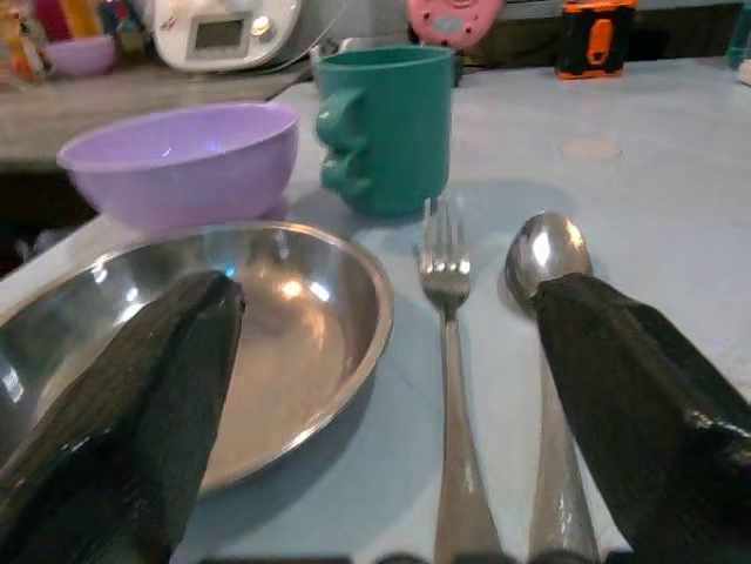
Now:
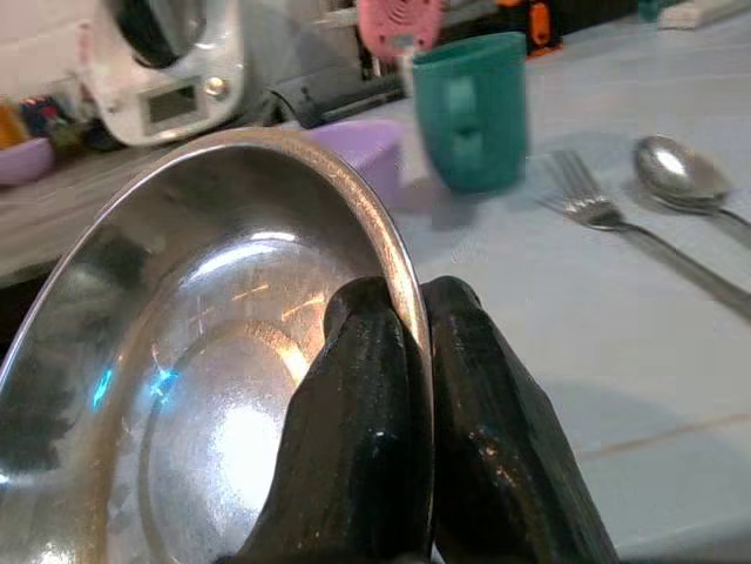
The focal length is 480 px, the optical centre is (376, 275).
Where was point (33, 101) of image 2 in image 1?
[110, 1]
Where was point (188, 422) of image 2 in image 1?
out of view
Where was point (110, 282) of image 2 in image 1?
out of view
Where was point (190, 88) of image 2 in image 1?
[241, 22]
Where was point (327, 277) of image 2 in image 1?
out of view
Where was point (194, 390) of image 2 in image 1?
out of view
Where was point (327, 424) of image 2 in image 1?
on the gripper
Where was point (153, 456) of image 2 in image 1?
out of view
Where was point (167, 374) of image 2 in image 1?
out of view
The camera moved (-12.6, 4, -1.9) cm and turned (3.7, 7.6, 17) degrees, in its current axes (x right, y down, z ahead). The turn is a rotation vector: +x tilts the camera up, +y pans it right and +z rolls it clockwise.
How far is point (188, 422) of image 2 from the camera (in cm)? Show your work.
Match in image 1: out of view, so can't triangulate
Depth by eye ≈ 15.2 cm
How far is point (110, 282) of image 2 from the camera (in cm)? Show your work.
Match in image 1: out of view, so can't triangulate
Depth by eye ≈ 16.8 cm
